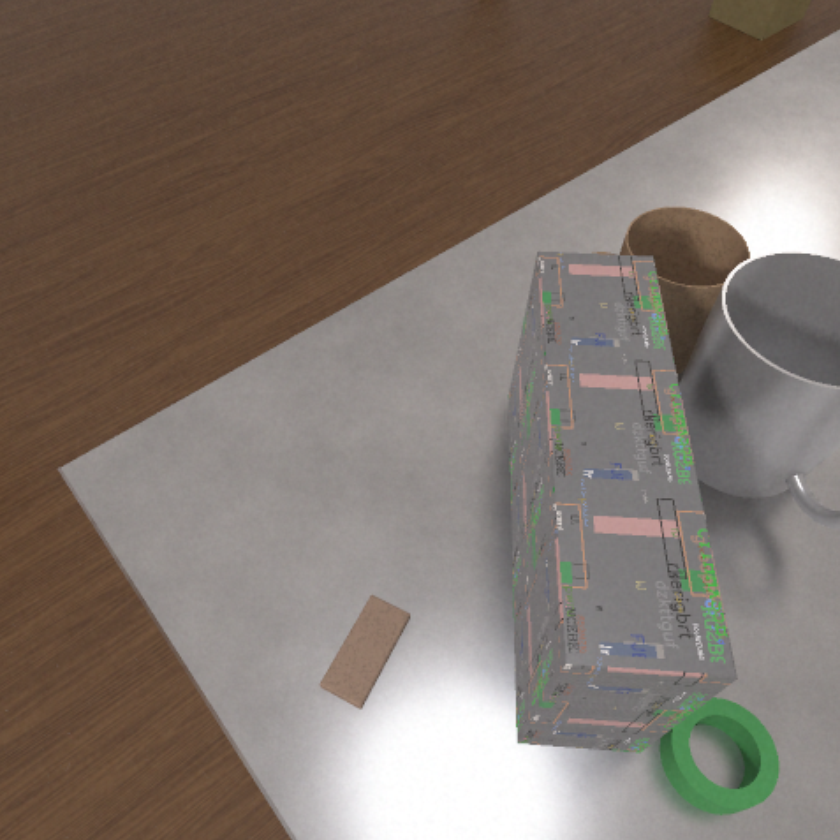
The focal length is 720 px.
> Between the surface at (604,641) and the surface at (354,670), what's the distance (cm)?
15 centimeters.
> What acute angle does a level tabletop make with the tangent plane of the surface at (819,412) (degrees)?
89°.
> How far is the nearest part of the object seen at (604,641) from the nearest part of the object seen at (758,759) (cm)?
1 centimeter.
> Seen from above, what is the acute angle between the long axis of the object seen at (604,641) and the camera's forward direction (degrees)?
1°.
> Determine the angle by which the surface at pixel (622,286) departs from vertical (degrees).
90°.
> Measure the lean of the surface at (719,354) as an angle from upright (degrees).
1°.
